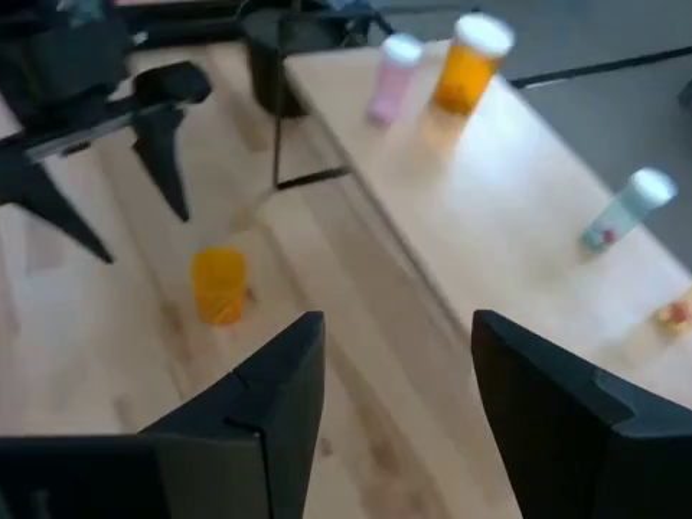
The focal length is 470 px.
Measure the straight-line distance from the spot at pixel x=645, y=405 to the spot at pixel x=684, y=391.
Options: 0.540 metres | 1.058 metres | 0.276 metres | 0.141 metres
0.276 metres

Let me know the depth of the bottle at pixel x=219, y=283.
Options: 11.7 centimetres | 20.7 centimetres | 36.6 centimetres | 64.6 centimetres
36.6 centimetres

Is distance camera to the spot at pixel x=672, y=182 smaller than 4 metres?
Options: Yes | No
Yes

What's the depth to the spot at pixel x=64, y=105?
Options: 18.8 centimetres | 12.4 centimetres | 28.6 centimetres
28.6 centimetres

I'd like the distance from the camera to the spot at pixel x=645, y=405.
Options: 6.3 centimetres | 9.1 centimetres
6.3 centimetres

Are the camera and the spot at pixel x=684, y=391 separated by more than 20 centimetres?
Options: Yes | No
Yes

